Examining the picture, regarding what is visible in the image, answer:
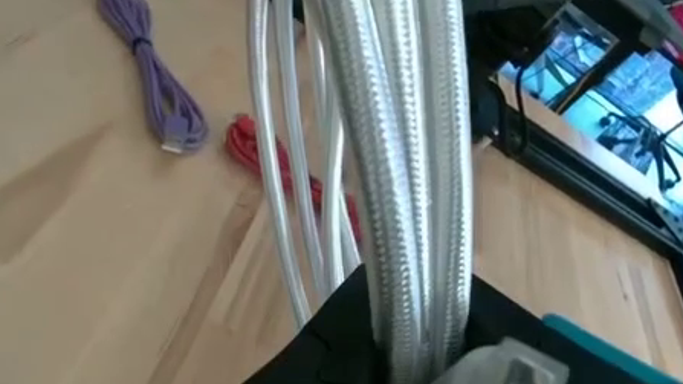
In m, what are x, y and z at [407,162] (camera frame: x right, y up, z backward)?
(0.010, 0.004, -0.071)

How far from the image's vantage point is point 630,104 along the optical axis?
3.158 metres

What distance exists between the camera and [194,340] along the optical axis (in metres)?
0.260

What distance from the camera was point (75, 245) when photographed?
260 millimetres

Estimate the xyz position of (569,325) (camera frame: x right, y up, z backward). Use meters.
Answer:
(0.148, -0.086, -0.311)

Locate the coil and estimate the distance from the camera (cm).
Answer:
(405,254), 7.1 cm

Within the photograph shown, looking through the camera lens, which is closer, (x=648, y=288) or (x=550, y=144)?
(x=648, y=288)

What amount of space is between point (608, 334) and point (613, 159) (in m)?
0.346

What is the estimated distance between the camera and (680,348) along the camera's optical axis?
1.613ft

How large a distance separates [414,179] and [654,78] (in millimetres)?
3634

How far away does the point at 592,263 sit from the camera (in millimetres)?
504

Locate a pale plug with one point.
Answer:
(501, 381)

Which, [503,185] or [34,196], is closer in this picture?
[34,196]

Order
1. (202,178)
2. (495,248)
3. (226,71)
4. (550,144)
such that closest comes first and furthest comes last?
(202,178) → (226,71) → (495,248) → (550,144)

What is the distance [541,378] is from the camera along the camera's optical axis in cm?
5.8

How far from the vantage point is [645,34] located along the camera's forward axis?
0.795 m

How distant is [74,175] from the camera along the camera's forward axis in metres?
0.284

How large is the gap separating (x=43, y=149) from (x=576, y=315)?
1.421 ft

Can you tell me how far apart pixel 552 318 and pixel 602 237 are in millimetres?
293
